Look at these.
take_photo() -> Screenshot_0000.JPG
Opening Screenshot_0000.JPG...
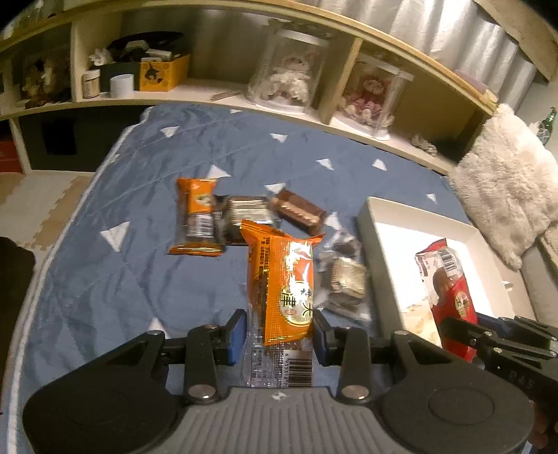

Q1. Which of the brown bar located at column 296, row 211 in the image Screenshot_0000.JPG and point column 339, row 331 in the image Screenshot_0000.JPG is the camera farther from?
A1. The brown bar located at column 296, row 211 in the image Screenshot_0000.JPG.

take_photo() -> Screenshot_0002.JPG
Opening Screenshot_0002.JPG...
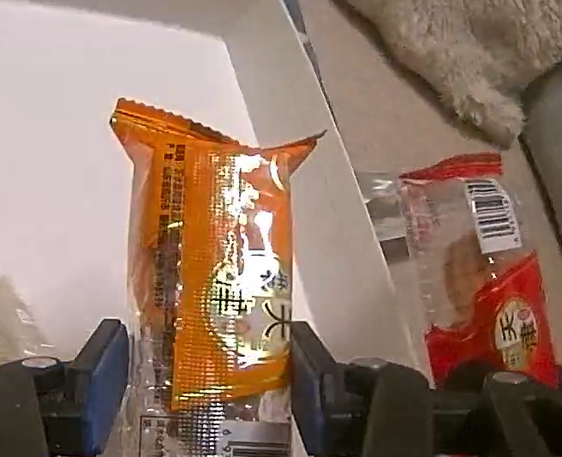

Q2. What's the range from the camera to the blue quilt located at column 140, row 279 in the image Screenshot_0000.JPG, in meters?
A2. 0.258 meters.

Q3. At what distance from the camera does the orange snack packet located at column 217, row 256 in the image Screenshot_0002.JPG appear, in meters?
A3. 0.144 meters.

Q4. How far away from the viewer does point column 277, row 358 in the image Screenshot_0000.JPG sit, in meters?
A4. 0.127 meters.

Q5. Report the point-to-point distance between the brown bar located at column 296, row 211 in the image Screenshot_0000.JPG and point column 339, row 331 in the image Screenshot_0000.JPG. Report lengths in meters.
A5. 0.292 meters.

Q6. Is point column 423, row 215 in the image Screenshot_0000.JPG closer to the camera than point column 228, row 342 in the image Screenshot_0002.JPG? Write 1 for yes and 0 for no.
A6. 0

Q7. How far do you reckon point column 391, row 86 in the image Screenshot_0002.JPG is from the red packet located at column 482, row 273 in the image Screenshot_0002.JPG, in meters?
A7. 0.330 meters.

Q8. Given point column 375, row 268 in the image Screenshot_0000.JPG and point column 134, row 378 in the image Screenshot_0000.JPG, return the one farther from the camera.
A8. Point column 375, row 268 in the image Screenshot_0000.JPG.

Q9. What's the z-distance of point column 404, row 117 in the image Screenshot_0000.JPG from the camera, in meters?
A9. 0.780 meters.

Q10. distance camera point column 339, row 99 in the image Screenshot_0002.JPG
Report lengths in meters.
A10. 0.449 meters.

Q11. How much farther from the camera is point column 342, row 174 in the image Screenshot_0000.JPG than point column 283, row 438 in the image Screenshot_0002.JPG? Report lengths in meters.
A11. 0.357 meters.

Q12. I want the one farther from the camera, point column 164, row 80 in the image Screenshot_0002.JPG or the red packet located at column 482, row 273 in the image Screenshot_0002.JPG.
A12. Point column 164, row 80 in the image Screenshot_0002.JPG.

